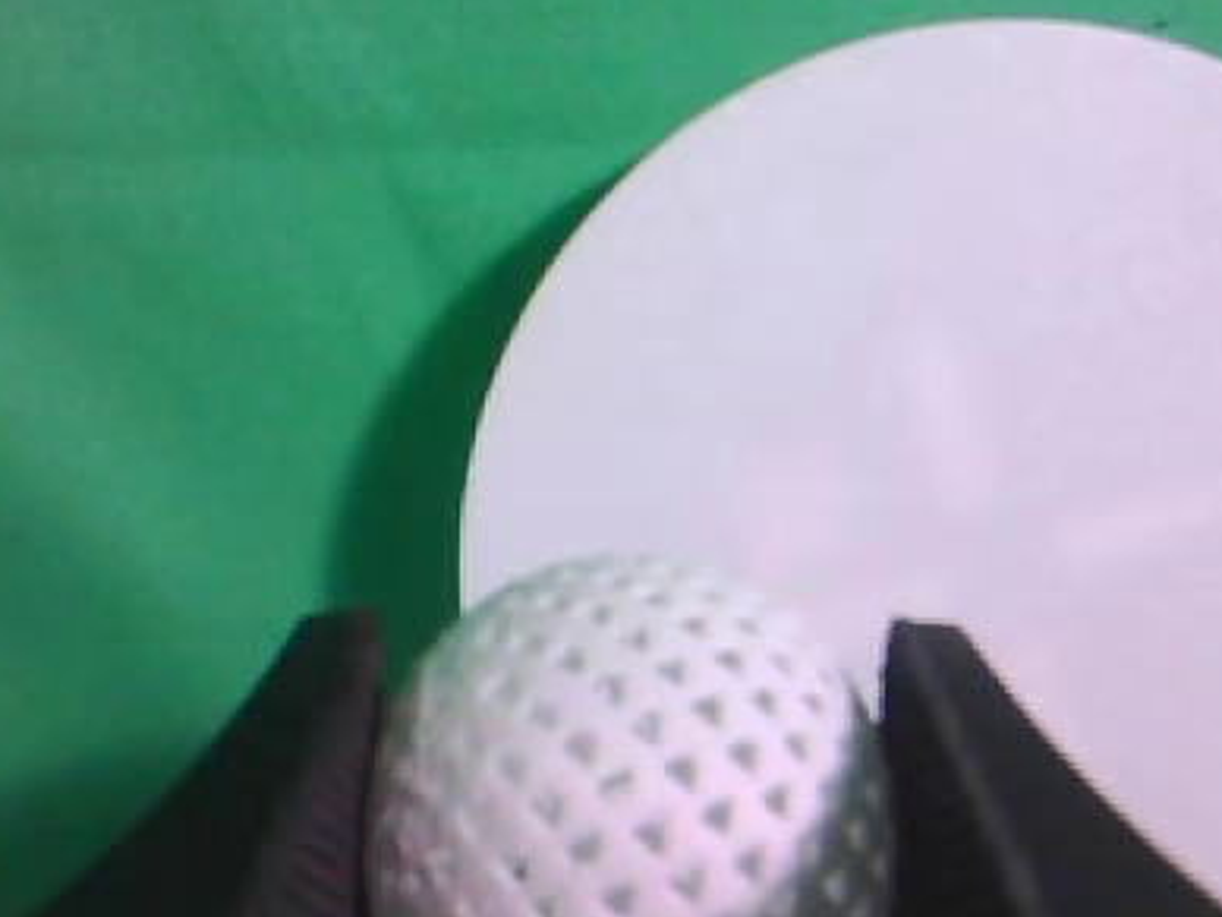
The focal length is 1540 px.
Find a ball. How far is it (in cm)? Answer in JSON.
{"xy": [628, 830], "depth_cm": 9.5}
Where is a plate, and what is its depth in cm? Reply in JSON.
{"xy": [1025, 486], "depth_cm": 17.4}
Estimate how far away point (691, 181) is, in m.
0.17
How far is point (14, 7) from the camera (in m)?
0.20
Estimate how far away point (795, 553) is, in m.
0.18
